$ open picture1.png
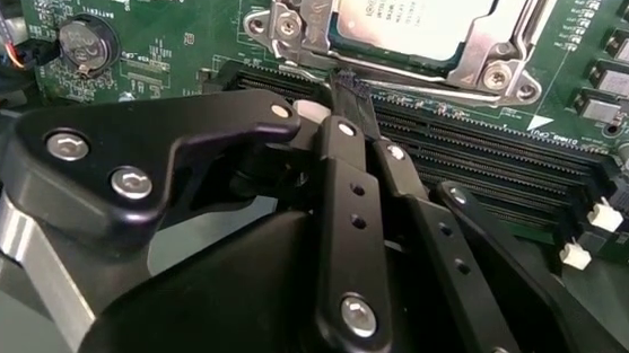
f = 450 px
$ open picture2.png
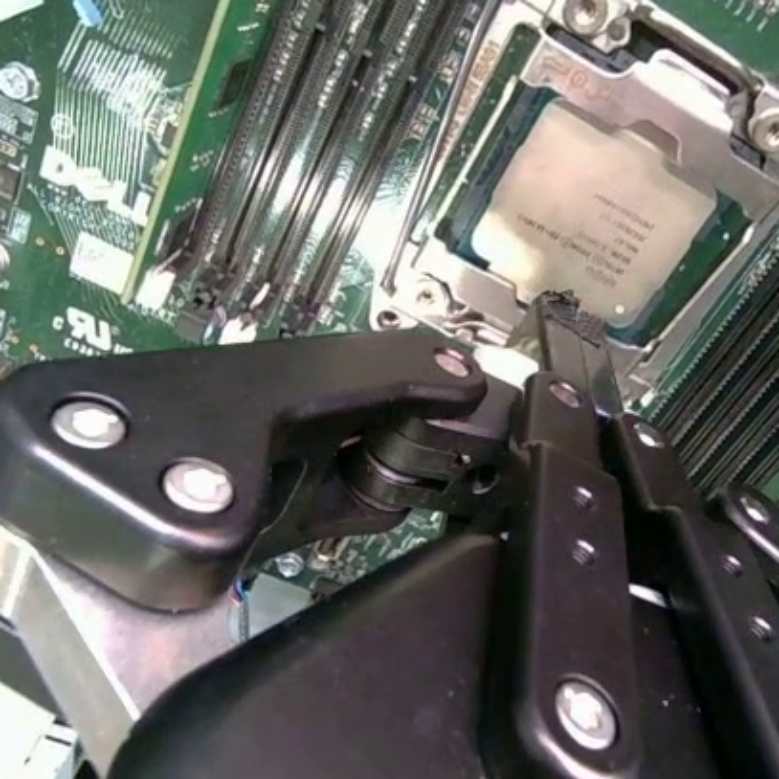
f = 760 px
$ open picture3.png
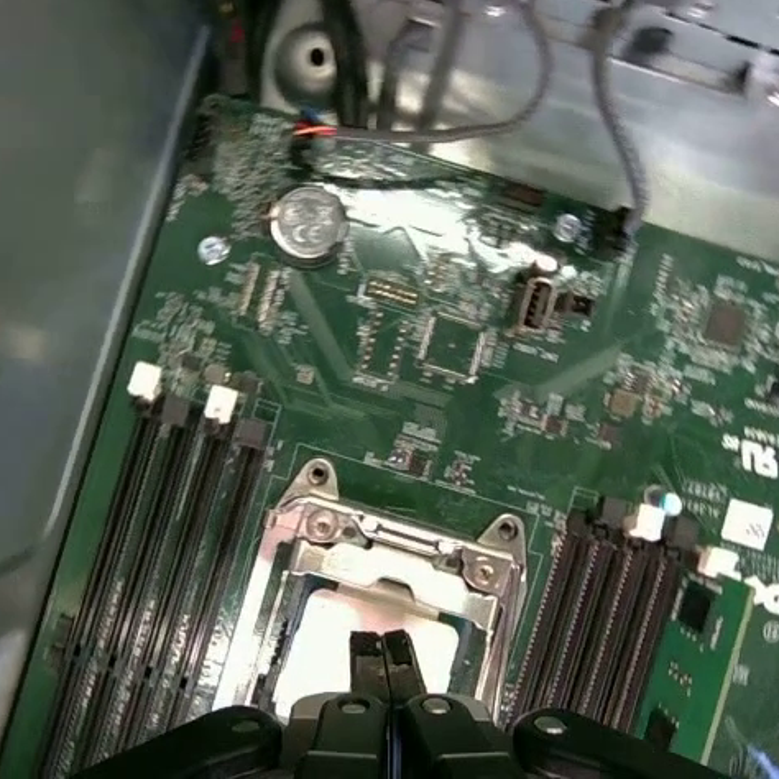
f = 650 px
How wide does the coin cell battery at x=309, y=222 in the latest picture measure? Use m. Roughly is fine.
Around 0.02 m
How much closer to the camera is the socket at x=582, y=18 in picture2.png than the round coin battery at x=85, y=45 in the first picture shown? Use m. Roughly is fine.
0.02 m
